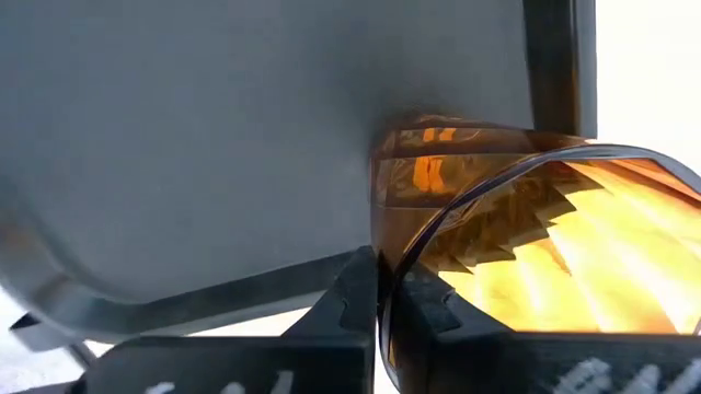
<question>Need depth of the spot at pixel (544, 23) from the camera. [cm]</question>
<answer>Somewhere near 16.7 cm.</answer>
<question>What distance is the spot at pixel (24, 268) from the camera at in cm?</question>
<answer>23.1 cm.</answer>
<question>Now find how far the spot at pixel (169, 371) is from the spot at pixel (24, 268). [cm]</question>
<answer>I get 27.8 cm.</answer>
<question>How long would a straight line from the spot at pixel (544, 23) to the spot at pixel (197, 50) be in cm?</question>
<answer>17.0 cm or so.</answer>
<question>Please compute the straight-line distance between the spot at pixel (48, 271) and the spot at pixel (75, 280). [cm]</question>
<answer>About 1.6 cm.</answer>
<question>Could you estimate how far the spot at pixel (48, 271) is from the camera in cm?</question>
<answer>Close to 23.6 cm.</answer>
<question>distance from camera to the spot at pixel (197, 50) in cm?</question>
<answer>Maybe 17.7 cm.</answer>
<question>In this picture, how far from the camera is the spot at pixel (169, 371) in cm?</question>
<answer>It's roughly 3.5 cm from the lens.</answer>
